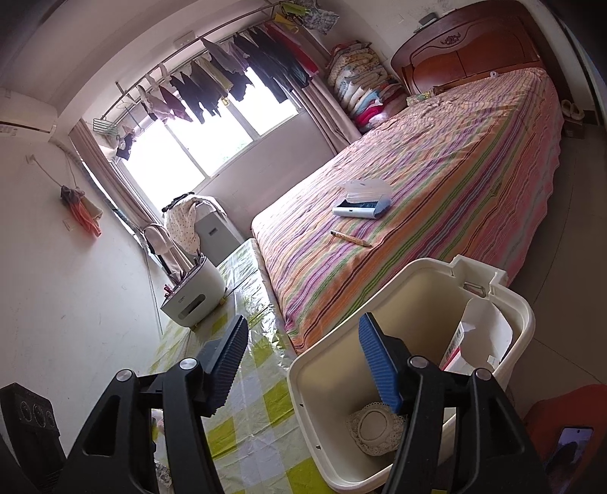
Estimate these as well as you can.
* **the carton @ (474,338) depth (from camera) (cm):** 16
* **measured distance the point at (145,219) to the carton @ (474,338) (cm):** 205
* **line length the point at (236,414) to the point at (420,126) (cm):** 112
